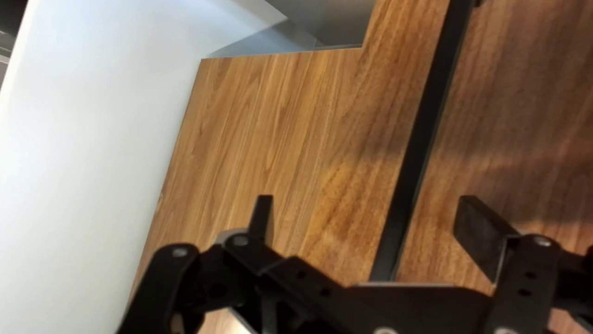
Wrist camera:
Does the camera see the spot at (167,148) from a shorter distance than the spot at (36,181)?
Nope
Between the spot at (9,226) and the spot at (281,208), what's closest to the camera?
The spot at (281,208)
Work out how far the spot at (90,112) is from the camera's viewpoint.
69 centimeters
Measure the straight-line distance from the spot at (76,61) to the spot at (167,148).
24 centimeters
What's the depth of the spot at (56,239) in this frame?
69 centimeters
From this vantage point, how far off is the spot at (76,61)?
67 centimeters
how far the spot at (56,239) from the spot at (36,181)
12 centimeters
